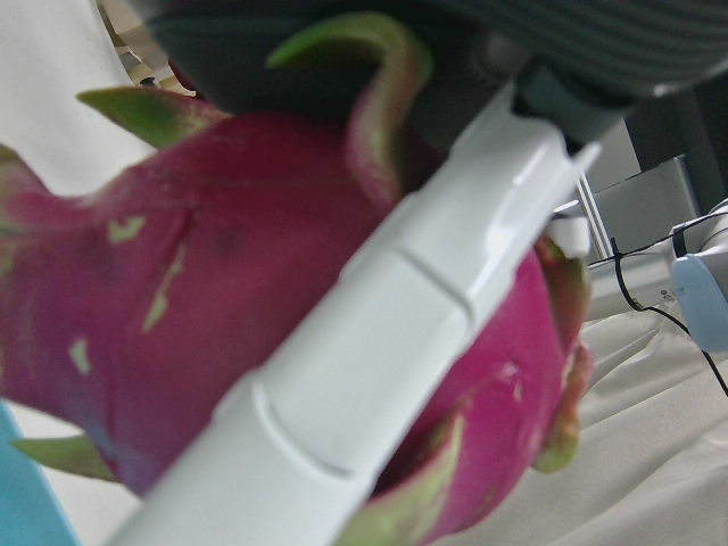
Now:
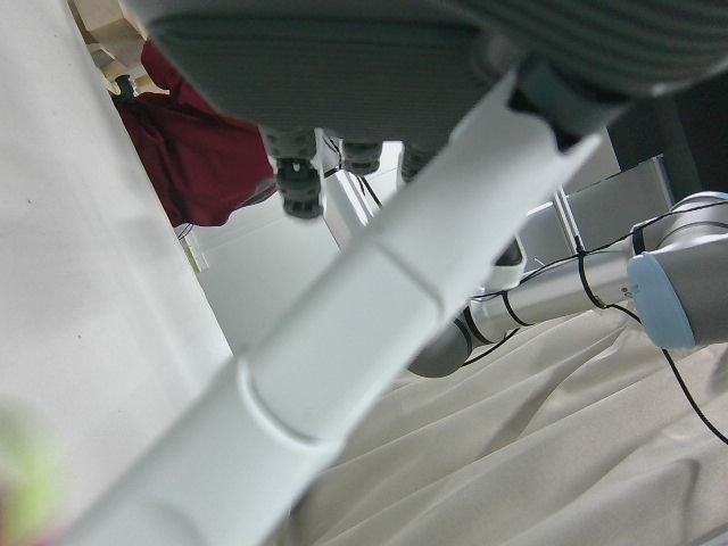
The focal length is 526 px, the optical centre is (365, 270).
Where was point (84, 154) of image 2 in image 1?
[117, 156]
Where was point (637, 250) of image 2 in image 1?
[678, 252]
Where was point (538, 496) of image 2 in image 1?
[575, 501]
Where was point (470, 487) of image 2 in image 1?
hidden
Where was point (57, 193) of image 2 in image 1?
hidden
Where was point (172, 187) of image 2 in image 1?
hidden
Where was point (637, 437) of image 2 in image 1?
[676, 442]
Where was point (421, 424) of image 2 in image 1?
hidden
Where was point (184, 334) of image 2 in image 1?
hidden
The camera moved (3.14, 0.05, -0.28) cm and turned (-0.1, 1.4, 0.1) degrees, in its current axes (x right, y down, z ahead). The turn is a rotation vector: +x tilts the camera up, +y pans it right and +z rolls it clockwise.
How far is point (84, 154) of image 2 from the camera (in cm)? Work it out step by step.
In image 1: (117, 156)
Lens distortion: small
Corrected for the turn = (117, 156) rotated by (0.1, -1.4, -0.1) degrees = (101, 154)
Disparity in x = 101 - 84 = 17 px
Pixels from centre = 101 - 365 = -264 px
Depth = (focal length * move right - pixels from centre * move ahead) / disparity = (526 * 3.14 - (-264) * (-0.28)) / 17 = (1651.64 - 73.92) / 17 = 1577.72 / 17 = 92.8 cm
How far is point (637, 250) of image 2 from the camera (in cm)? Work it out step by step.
In image 1: (678, 252)
Lens distortion: small
Corrected for the turn = (678, 252) rotated by (0.1, -1.4, -0.1) degrees = (661, 251)
Disparity in x = 661 - 637 = 24 px
Pixels from centre = 661 - 365 = 296 px
Depth = (focal length * move right - pixels from centre * move ahead) / disparity = (526 * 3.14 - 296 * (-0.28)) / 24 = (1651.64 - (-82.88)) / 24 = 1734.52 / 24 = 72.3 cm
